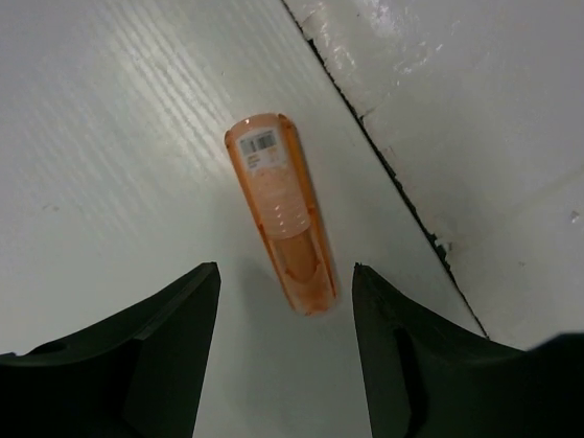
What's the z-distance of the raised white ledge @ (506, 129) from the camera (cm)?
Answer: 16.3 cm
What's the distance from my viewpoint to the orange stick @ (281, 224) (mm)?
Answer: 163 mm
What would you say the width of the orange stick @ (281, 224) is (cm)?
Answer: 2.7 cm
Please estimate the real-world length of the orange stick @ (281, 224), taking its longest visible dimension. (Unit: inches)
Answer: 3.4 in
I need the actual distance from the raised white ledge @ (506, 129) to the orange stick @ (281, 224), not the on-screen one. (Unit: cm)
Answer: 9.8 cm
